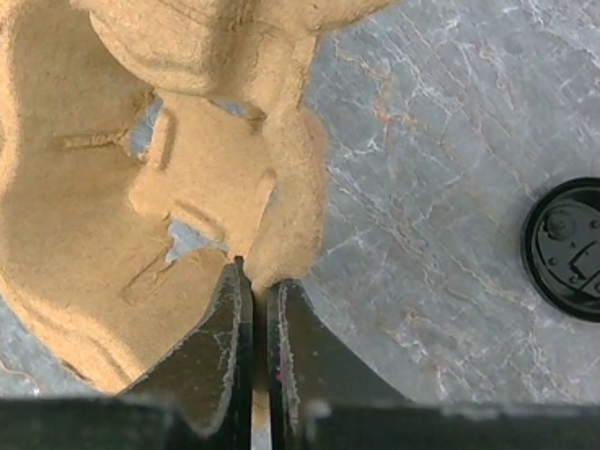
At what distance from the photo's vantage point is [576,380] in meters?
0.414

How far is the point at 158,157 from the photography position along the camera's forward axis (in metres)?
0.183

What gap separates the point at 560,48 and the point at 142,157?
1.132ft

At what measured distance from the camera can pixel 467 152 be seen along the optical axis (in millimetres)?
419

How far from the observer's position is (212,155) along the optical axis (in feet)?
0.571

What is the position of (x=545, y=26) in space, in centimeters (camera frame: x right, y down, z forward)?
(16.7, -13.5, 43.4)

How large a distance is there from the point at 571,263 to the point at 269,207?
344mm

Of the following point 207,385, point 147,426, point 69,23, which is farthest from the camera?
point 69,23

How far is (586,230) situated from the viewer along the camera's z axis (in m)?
0.418

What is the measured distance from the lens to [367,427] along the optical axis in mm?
35

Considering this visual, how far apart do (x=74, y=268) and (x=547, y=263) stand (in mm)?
323

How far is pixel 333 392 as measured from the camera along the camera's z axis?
3.15 inches

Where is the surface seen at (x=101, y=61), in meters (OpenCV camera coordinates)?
(-0.050, -0.042, 0.158)

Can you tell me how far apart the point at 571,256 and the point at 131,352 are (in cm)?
33.3

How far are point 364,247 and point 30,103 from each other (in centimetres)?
27.8

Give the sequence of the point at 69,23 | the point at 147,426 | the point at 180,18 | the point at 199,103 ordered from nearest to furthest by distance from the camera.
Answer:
the point at 147,426 < the point at 180,18 < the point at 69,23 < the point at 199,103

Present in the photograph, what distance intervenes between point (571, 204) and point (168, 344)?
0.328 metres

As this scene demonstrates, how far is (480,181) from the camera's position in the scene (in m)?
0.418

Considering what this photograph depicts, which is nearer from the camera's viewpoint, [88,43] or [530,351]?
[88,43]

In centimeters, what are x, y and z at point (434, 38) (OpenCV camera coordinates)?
(8.9, -12.5, 42.3)

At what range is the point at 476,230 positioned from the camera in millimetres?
415

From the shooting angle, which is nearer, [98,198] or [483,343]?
[98,198]

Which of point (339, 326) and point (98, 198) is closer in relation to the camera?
point (98, 198)
